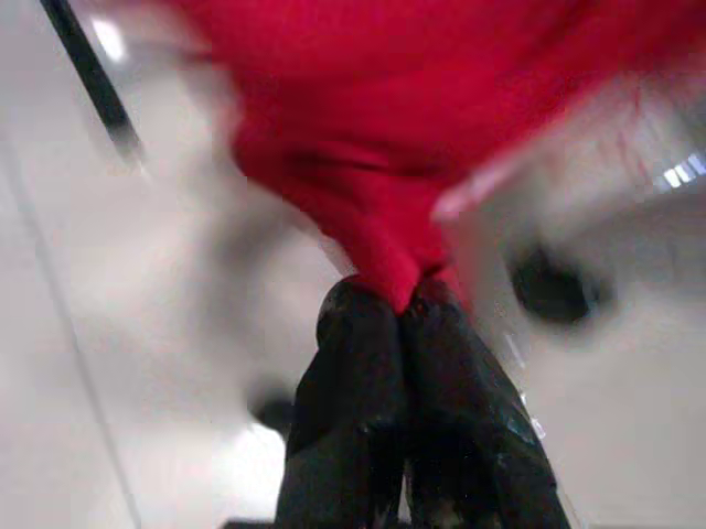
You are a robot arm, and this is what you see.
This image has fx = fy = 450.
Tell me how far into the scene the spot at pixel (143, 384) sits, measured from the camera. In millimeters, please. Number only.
579
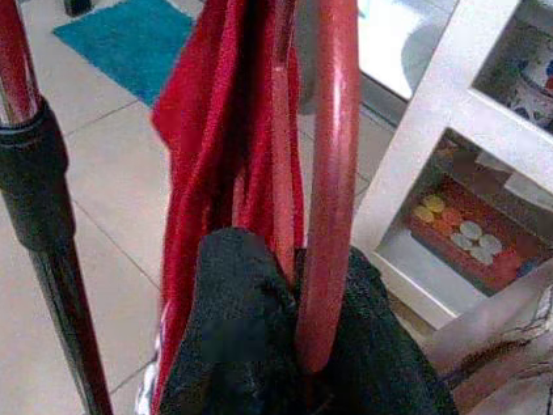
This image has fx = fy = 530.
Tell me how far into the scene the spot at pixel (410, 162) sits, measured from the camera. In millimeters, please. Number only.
786
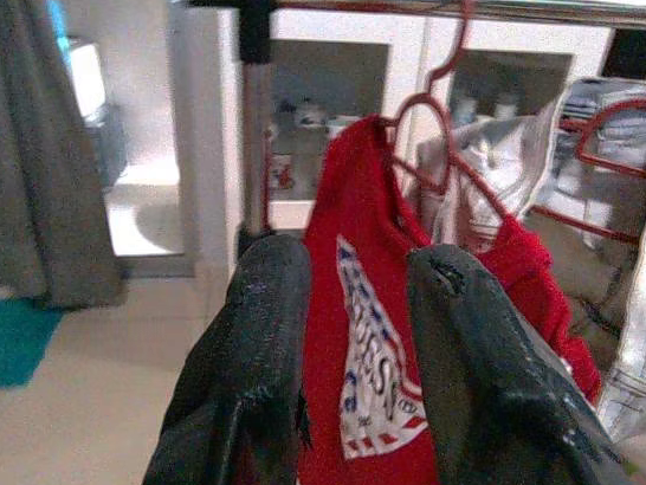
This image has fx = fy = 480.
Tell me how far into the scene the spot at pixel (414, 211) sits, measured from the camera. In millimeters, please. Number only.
485
